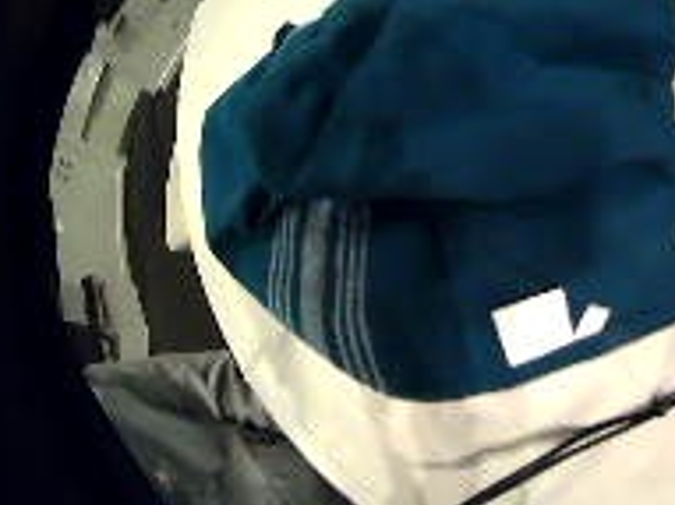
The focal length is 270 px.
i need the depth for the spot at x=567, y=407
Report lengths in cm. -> About 12.1 cm from the camera.
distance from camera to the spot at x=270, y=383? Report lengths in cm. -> Approximately 30.0 cm.
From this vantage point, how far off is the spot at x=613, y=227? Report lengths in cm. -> It's 9.5 cm away.
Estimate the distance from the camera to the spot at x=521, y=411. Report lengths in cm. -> Approximately 14.4 cm.
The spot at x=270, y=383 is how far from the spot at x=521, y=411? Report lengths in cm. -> About 25.1 cm apart.
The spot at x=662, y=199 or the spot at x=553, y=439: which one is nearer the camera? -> The spot at x=662, y=199, by the look of it.
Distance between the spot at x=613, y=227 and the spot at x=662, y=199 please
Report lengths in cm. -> Roughly 4.1 cm.
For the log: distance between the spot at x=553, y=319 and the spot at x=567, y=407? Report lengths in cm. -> Roughly 6.8 cm in a straight line.
